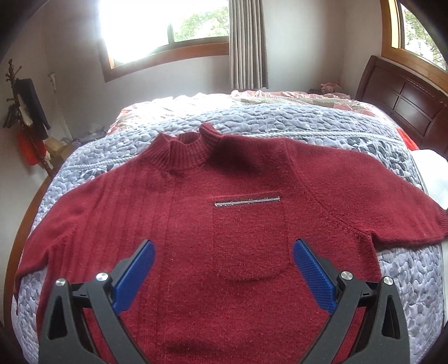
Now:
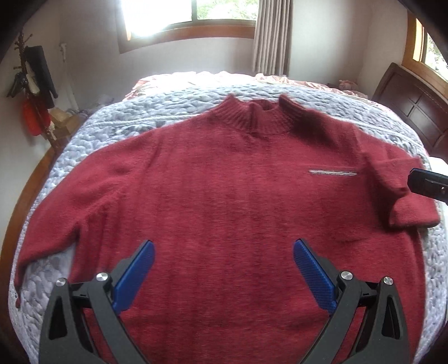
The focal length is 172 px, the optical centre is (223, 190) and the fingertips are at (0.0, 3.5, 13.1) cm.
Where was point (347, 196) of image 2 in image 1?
[255, 228]
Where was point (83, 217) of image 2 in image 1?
[50, 246]
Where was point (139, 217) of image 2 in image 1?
[82, 248]
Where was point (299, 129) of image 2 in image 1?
[214, 158]
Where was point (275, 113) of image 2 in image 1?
[196, 145]
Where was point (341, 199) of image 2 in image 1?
[244, 232]
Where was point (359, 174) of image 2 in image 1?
[284, 198]
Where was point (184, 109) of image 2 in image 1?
[128, 151]
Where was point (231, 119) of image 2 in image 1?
[156, 158]
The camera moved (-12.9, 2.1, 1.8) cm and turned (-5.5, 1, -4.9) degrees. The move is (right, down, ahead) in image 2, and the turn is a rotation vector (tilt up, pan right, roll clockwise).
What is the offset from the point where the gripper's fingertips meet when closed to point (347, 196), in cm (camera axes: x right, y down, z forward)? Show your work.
Same point in image 1: (255, 228)
Lens distortion: too large to triangulate
Depth by eye ≈ 18.0 cm
Right of the camera ≈ 15.9 cm
Down from the camera ≈ 0.7 cm
Offset = (right, down, depth) - fingertips = (15.9, 0.7, 18.0) - (0.0, 3.5, 13.1) = (15.9, -2.8, 4.9) cm
If I closed now, would that point be between the fingertips? no
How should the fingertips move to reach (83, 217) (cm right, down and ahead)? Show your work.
Same point in image 1: (50, 246)
Lens distortion: too large to triangulate
Depth by eye ≈ 13.6 cm
Right of the camera ≈ -14.9 cm
Down from the camera ≈ 2.9 cm
Offset = (right, down, depth) - fingertips = (-14.9, 2.9, 13.6) - (0.0, 3.5, 13.1) = (-14.9, -0.6, 0.5) cm
If I closed now, would that point be between the fingertips? no
